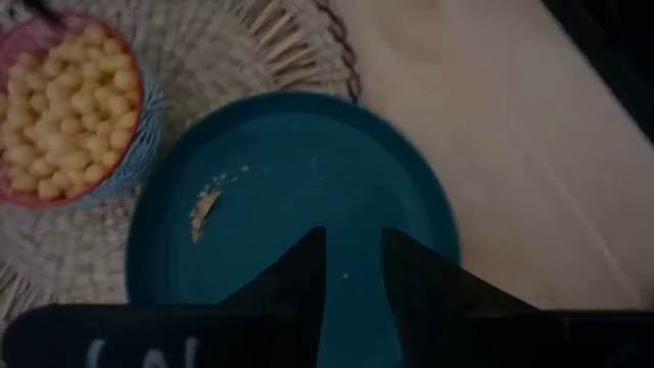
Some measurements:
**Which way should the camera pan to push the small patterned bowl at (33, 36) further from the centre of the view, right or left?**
Right.

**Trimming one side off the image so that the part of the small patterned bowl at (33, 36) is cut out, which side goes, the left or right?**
Left.

